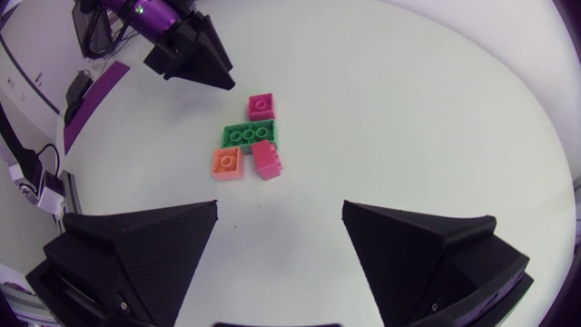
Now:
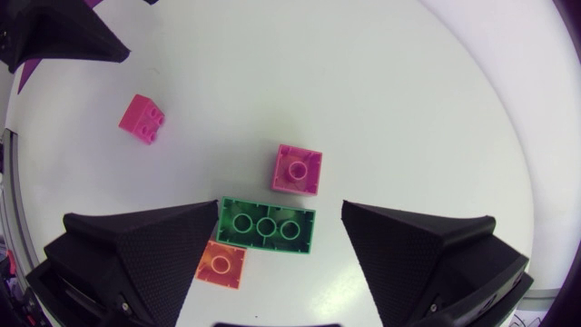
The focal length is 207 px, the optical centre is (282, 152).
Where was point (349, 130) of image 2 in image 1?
[294, 84]
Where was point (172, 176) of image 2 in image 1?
[198, 138]
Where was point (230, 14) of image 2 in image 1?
hidden
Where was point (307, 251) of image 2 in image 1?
[273, 137]
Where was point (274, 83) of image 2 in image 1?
[245, 79]
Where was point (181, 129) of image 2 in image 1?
[200, 116]
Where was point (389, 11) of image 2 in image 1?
[316, 12]
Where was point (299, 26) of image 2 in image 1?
[254, 48]
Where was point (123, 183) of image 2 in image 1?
[169, 155]
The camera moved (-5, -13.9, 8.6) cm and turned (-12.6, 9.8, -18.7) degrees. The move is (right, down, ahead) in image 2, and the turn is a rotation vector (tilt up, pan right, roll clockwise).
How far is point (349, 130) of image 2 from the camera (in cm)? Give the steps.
Same point in image 1: (294, 84)
Lens distortion: small
Corrected for the turn = (294, 84) rotated by (12.6, -9.8, 18.7) degrees = (290, 32)
Shift in y = 32 - 130 = -98 px
Pixels from centre = 32 - 152 = -120 px
Depth = (focal length * move down - pixels from centre * move ahead) / shift = (207 * (-13.9) - (-120) * 8.6) / (-98) = (-2877.3 - (-1032)) / (-98) = -1845.3 / (-98) = 18.8 cm
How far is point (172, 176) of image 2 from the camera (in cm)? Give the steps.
Same point in image 1: (198, 138)
Lens distortion: too large to triangulate
Depth ~ 15.1 cm
